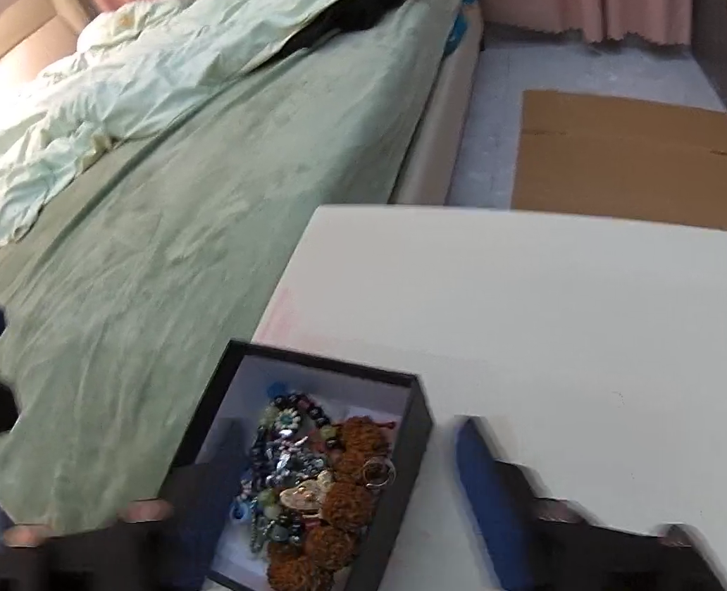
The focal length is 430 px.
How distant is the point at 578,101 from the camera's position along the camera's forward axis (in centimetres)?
107.8

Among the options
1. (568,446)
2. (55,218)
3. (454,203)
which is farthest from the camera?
(454,203)

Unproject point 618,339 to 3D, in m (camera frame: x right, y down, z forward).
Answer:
(0.146, 0.023, 0.218)

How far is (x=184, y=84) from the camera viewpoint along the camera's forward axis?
61.7cm

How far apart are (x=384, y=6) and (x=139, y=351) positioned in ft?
2.239

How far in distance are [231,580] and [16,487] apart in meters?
0.299

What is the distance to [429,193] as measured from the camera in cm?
69.8

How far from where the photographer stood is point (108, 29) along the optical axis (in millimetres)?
1059

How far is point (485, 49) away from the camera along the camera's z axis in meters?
1.391

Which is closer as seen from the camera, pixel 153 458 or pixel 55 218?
pixel 153 458

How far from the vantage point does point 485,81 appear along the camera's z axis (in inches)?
49.32

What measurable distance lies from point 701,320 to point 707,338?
0.50 inches

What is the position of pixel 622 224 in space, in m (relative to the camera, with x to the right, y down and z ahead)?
(0.180, -0.051, 0.262)

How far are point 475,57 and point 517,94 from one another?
0.564 ft

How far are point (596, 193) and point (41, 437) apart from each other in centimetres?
105.7

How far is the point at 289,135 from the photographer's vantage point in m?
0.465

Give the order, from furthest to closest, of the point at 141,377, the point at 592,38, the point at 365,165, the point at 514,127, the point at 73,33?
the point at 73,33
the point at 592,38
the point at 514,127
the point at 365,165
the point at 141,377

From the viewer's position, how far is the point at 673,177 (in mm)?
819

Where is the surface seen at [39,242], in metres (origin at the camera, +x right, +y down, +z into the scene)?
(-0.509, -0.091, 0.543)

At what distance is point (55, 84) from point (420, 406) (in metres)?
1.398

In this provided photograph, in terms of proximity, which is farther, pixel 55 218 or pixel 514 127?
pixel 514 127

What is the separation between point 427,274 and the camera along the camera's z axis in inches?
11.24

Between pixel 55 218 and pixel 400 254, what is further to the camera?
pixel 55 218
